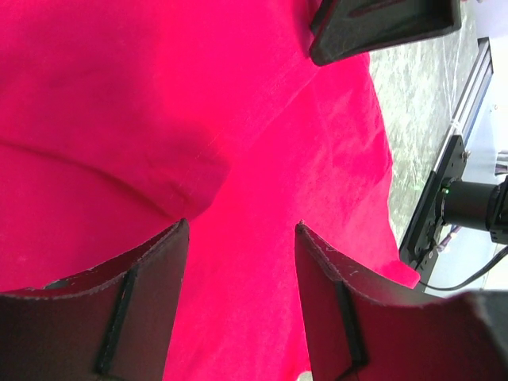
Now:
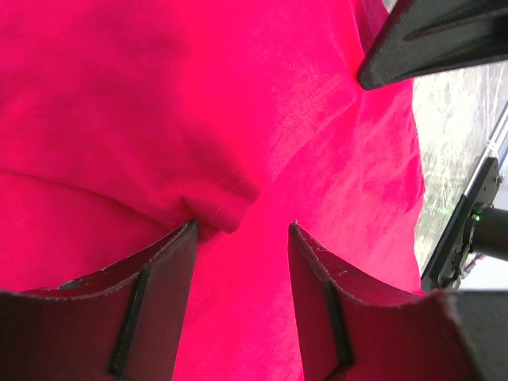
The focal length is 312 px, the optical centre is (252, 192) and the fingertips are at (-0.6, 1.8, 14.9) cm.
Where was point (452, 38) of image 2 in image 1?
[391, 14]
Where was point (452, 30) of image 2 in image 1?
[390, 7]
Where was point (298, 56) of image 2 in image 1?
[258, 35]
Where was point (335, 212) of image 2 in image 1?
[309, 184]
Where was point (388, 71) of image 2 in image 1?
[337, 47]
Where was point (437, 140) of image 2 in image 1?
[402, 119]
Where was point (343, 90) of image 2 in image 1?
[303, 67]
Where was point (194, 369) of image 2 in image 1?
[187, 331]
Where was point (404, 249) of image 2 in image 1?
[379, 221]
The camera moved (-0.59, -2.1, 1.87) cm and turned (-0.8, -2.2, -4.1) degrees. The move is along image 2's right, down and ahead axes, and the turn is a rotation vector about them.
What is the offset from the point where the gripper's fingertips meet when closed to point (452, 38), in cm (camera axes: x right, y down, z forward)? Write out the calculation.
Match in image 1: (391, 14)
Lens distortion: small
With the camera's turn undone = (391, 14) rotated by (0.8, 2.2, 4.1) degrees = (420, 16)
Parallax in x = 420 - 452 = -32 px
Pixels from centre = 420 - 252 = 168 px
Depth = (focal length * move right - pixels from centre * move ahead) / parallax = (312 * (-0.59) - 168 * 1.87) / (-32) = (-184.08 - 314.16) / (-32) = -498.24 / (-32) = 15.6 cm
Right of the camera = (x - centre x) * depth / focal length = (452 - 252) * 15.6 / 312 = 10.0 cm
Down from the camera = (y - centre y) * depth / focal length = (38 - 192) * 15.6 / 312 = -7.7 cm
From the fingertips = (right, down, depth) - fingertips = (10.0, -7.7, 15.6) - (-0.6, 1.8, 14.9) = (10.6, -9.5, 0.7) cm
Is that point where the fingertips would close? no
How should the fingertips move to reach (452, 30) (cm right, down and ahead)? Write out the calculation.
Match in image 1: (390, 7)
Lens distortion: small
With the camera's turn undone = (390, 7) rotated by (0.8, 2.2, 4.1) degrees = (419, 9)
Parallax in x = 419 - 452 = -33 px
Pixels from centre = 419 - 252 = 167 px
Depth = (focal length * move right - pixels from centre * move ahead) / parallax = (312 * (-0.59) - 167 * 1.87) / (-33) = (-184.08 - 312.29) / (-33) = -496.37 / (-33) = 15.0 cm
Right of the camera = (x - centre x) * depth / focal length = (452 - 252) * 15.0 / 312 = 9.6 cm
Down from the camera = (y - centre y) * depth / focal length = (30 - 192) * 15.0 / 312 = -7.8 cm
From the fingertips = (right, down, depth) - fingertips = (9.6, -7.8, 15.0) - (-0.6, 1.8, 14.9) = (10.2, -9.6, 0.1) cm
Is that point where the fingertips would close? no
